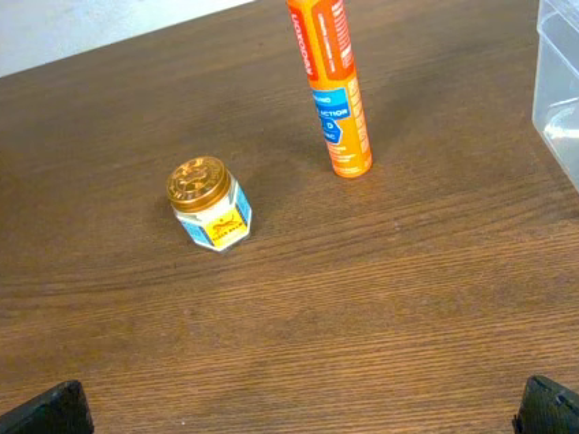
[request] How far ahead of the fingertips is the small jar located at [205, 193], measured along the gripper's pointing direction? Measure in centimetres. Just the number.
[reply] 17.8
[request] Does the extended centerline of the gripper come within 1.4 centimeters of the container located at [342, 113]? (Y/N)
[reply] N
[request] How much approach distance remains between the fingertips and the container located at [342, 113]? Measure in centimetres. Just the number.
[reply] 20.4
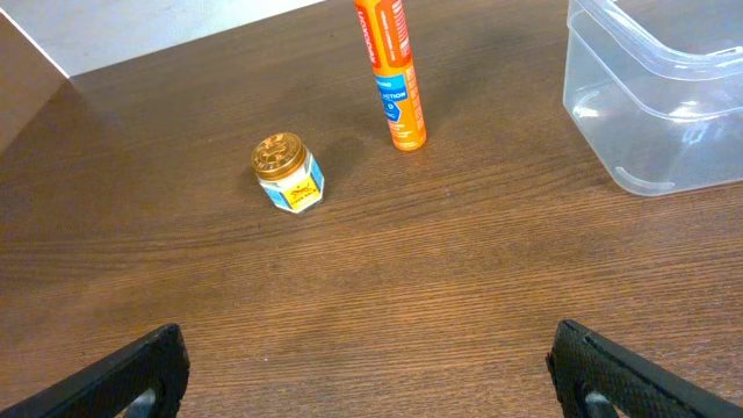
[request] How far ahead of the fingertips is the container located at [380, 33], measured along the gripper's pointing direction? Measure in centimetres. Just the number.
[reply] 18.3
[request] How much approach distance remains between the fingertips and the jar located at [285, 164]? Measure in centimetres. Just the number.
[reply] 17.7
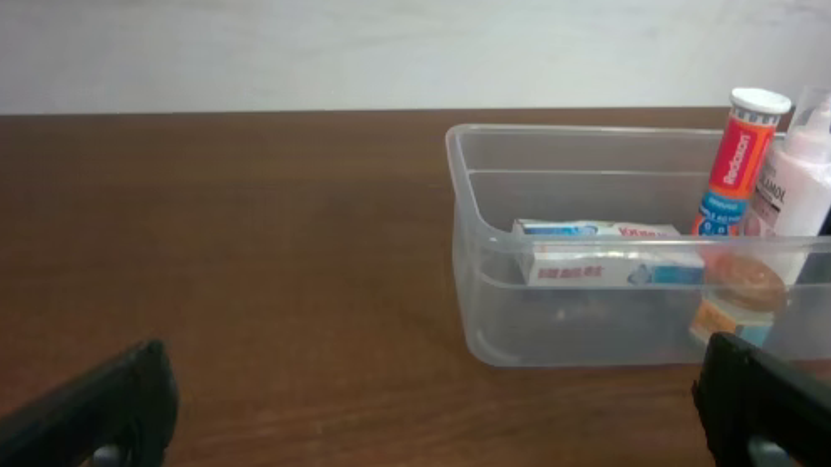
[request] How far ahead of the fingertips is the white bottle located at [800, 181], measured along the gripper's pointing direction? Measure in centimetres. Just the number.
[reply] 24.0
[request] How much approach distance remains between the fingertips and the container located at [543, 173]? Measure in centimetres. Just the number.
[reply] 27.5
